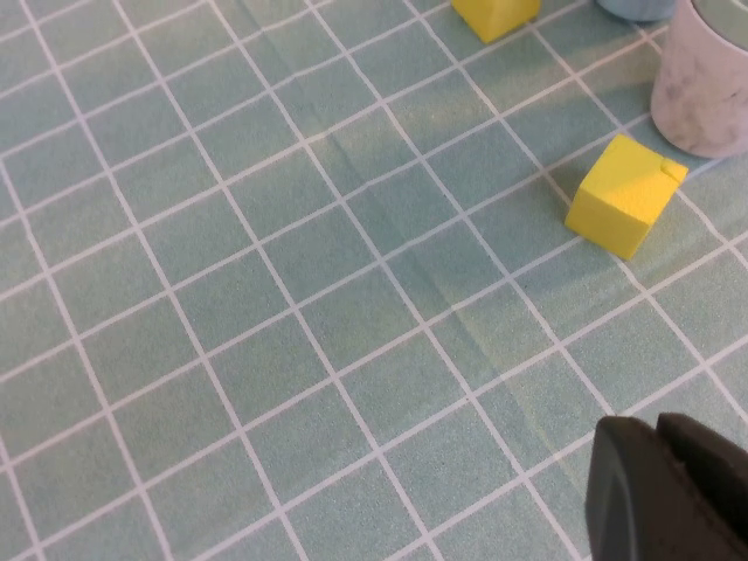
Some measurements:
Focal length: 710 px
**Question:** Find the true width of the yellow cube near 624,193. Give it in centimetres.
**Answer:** around 3.5 centimetres

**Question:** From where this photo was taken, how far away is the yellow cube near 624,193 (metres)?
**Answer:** around 0.313 metres

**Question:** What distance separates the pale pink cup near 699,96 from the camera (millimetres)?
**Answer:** around 316 millimetres

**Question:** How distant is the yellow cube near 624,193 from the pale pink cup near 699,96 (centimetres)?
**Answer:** around 5.5 centimetres

